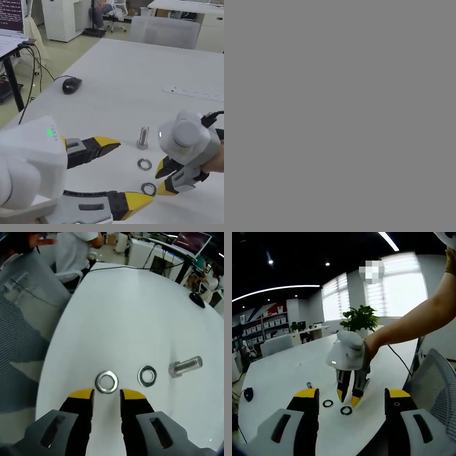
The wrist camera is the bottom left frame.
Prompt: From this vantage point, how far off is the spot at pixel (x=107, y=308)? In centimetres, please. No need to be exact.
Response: roughly 20 cm

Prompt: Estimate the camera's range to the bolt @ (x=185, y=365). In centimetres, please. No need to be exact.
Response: roughly 12 cm

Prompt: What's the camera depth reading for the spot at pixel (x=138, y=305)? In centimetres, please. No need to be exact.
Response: roughly 21 cm

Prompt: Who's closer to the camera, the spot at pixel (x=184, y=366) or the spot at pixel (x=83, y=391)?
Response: the spot at pixel (x=83, y=391)

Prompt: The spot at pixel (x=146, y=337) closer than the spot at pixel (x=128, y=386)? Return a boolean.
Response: false

